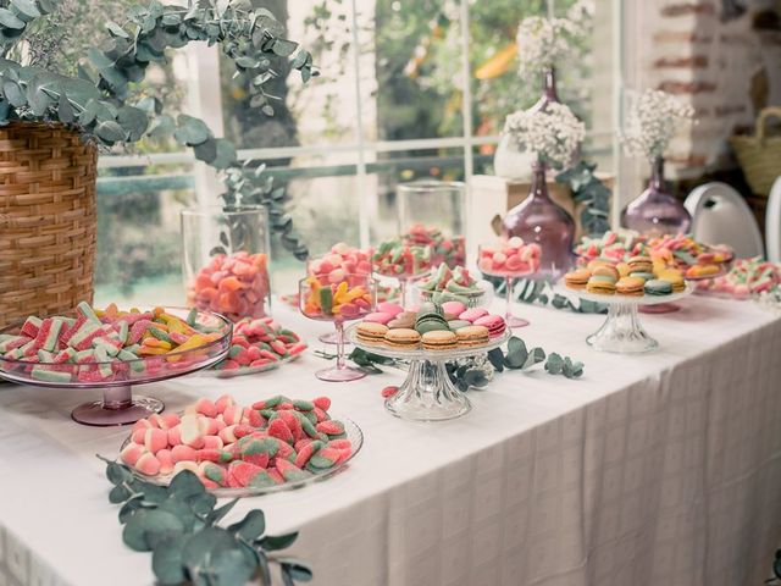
<question>How far off is the glass vase with candy at pixel column 227, row 260 from whoever took this picture? A rough figure will do. Answer in a sentence.</question>
<answer>I'd say 7 feet.</answer>
<question>Which is the more faraway one, the plum colored demijohn vase at pixel column 543, row 227 or the pile of candy on plate at pixel column 242, row 442? Answer in a sentence.</question>
<answer>The plum colored demijohn vase is deeper.</answer>
<question>Of the two, the footed glass cake stand at pixel column 427, row 380 and the scalloped glass dish at pixel column 266, row 490, which is closest to the camera? Tell me briefly.</question>
<answer>The scalloped glass dish, I think.</answer>
<question>0.3 feet wide hole, the glass vase with candy at pixel column 227, row 260 pass or not
Answer yes or no.</question>
<answer>No.</answer>
